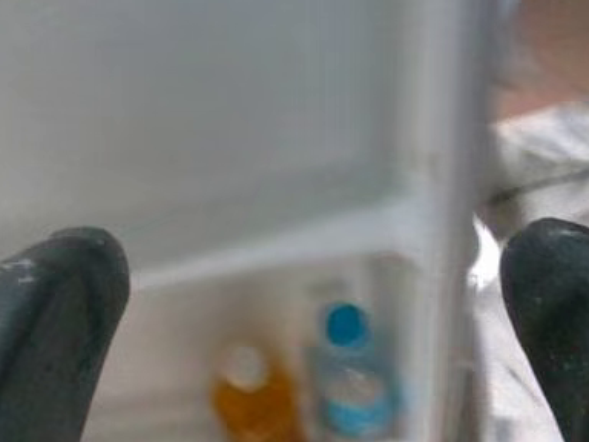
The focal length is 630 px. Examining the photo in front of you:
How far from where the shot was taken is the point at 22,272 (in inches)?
2.94

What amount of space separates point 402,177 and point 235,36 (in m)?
0.110

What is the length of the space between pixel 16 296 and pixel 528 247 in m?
0.073

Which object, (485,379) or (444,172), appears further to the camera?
(485,379)

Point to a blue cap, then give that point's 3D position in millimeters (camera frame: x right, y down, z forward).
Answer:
(347,324), at (38, 76, 461)

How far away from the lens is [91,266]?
0.086 meters

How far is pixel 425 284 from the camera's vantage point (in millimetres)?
354

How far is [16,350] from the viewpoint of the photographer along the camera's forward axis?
6.3 cm

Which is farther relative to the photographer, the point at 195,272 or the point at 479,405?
the point at 479,405

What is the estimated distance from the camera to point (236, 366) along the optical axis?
473mm

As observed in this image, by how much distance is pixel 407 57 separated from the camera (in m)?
0.283

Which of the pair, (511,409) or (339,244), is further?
(511,409)

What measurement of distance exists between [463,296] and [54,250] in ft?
1.117

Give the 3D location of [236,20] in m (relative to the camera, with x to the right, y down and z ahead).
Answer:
(-0.028, -0.095, 0.296)

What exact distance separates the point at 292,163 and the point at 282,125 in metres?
0.026

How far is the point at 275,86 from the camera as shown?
0.327m

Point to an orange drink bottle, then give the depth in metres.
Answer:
(255, 415), 0.483 metres

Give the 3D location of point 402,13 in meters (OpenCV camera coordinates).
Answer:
(0.048, -0.092, 0.279)

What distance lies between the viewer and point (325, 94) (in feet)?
1.096
